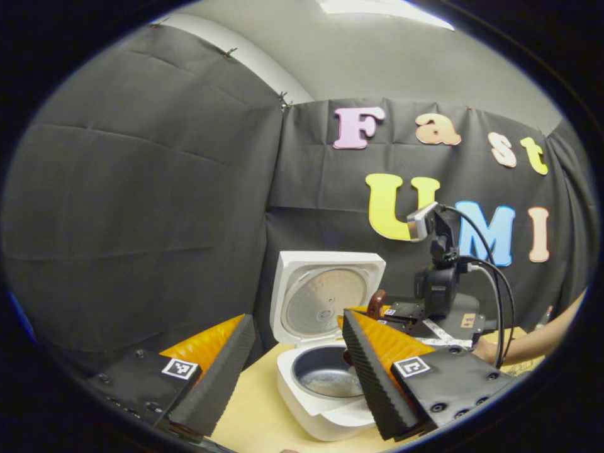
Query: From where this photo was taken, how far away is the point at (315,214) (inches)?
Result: 38.5
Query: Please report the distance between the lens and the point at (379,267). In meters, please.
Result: 0.410
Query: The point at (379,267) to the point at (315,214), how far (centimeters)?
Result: 60.1
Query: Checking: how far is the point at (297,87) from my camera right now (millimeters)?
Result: 1958
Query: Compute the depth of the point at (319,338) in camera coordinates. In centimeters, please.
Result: 41.0
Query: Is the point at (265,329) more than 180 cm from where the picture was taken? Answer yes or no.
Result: No
